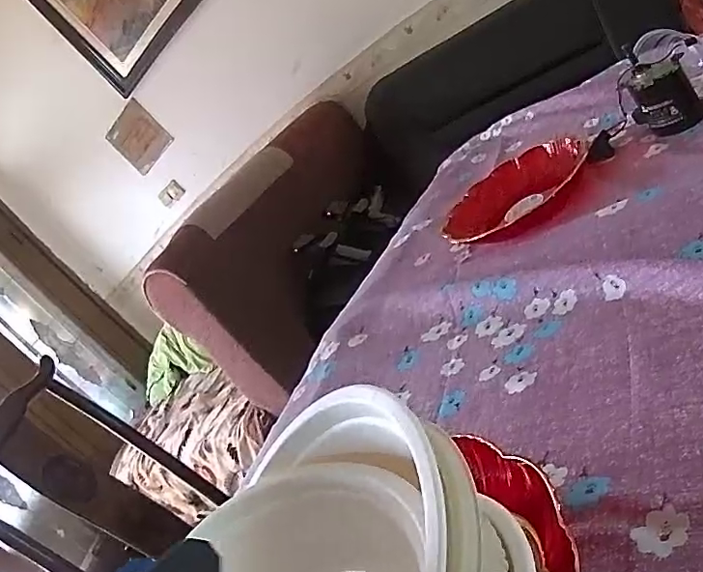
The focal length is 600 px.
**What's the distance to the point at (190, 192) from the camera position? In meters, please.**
2.82

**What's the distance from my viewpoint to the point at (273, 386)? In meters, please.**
1.62

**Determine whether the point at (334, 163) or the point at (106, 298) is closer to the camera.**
point at (334, 163)

